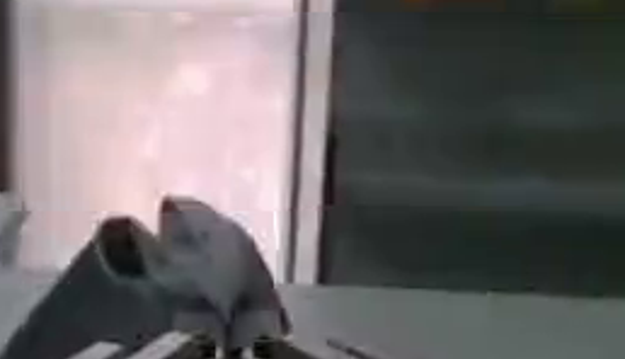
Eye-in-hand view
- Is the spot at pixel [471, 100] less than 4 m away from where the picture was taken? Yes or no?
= yes
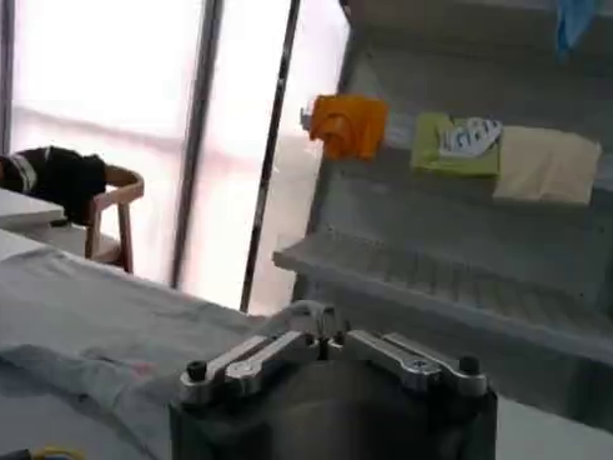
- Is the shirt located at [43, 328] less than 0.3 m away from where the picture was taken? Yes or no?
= no
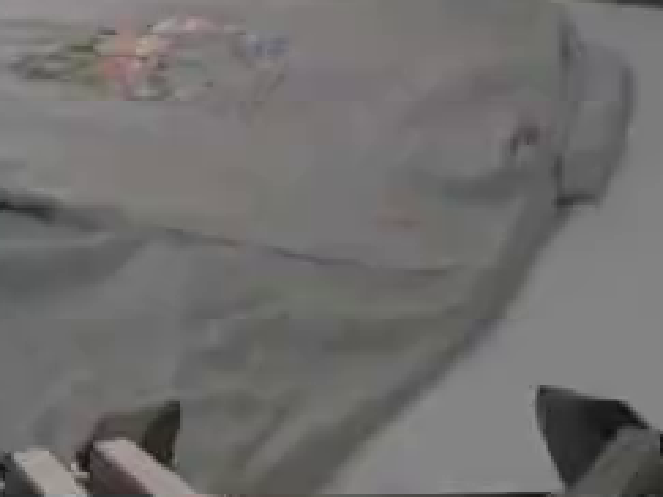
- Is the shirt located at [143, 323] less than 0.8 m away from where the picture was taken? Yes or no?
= yes
